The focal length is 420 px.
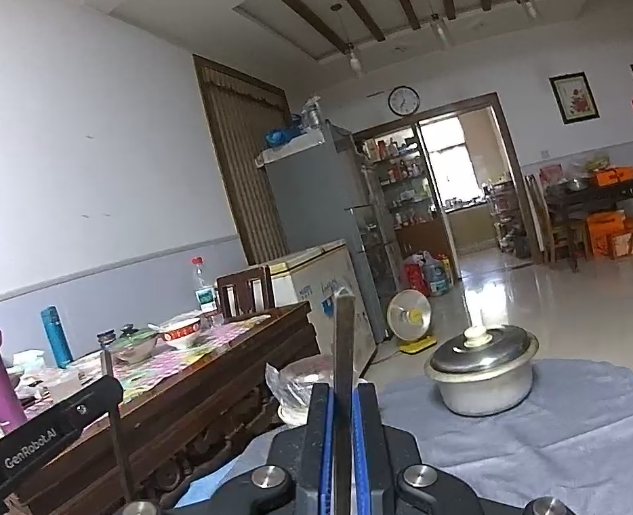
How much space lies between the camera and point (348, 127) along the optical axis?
4919mm

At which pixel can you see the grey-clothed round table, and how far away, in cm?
(588,459), 42.4 cm

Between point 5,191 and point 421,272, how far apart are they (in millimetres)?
3915

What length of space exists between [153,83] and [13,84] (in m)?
1.069

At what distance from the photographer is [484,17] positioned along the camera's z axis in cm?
354.6

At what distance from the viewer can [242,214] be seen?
3.003 metres

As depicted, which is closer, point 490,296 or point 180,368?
point 180,368

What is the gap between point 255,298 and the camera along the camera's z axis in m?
1.737

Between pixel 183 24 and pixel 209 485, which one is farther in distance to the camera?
pixel 183 24

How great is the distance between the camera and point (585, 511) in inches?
13.30

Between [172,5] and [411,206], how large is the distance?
11.598 ft

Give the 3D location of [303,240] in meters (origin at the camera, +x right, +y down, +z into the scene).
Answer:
(-0.106, -0.136, 3.362)

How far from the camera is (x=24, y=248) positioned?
137.9cm

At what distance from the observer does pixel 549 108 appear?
4.012m

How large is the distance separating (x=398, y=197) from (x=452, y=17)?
2237 millimetres

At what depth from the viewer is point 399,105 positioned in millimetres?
4649

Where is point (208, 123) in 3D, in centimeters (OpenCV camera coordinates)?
(-78.8, -97.9, 285.6)

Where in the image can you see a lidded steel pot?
(483, 367)

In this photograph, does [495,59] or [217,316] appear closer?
[217,316]
